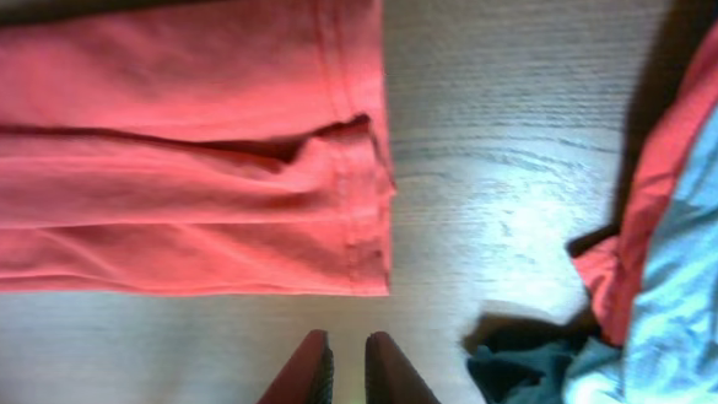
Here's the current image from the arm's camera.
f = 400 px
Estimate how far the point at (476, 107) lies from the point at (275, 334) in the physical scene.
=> 19.7 centimetres
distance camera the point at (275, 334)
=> 27.1 centimetres
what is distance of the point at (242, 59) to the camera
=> 14.6 centimetres
